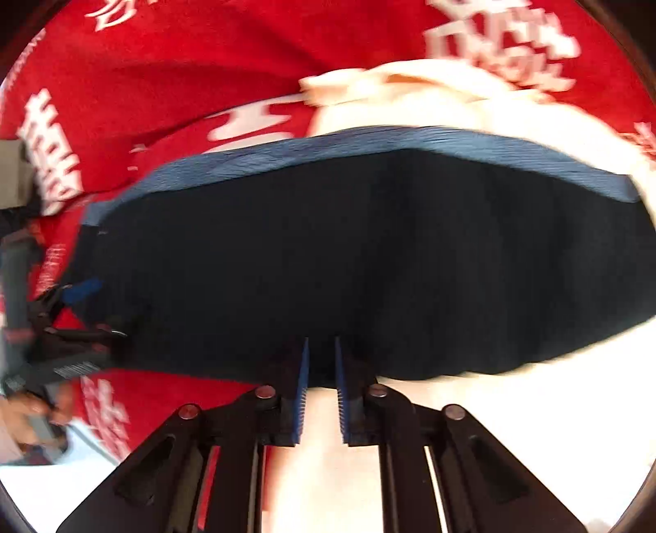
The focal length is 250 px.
### Measured from the camera, is the point at (185, 251) farther than the point at (427, 212)?
a. No b. Yes
b. Yes

### Compare the depth of the point at (502, 409) and the point at (482, 128); which is closer to the camera?
a. the point at (482, 128) b. the point at (502, 409)
b. the point at (502, 409)

### In this picture, how far from the camera is the point at (263, 317)?
a. 2.0 inches b. 1.3 inches c. 5.3 inches d. 3.3 inches
c. 5.3 inches

### What's the as-the-crow-flies distance from the point at (507, 383) to the point at (427, 212)?
a. 4.1 inches b. 19.6 inches c. 1.9 inches d. 8.9 inches
a. 4.1 inches

### Depth of the point at (280, 209) minus depth of the point at (507, 383)?
a. 0.5 inches b. 1.9 inches c. 1.2 inches d. 0.8 inches
b. 1.9 inches

### Find the distance between the point at (185, 251) and the point at (502, 409).
a. 53.8 inches b. 29.2 inches c. 15.9 inches d. 8.6 inches
d. 8.6 inches

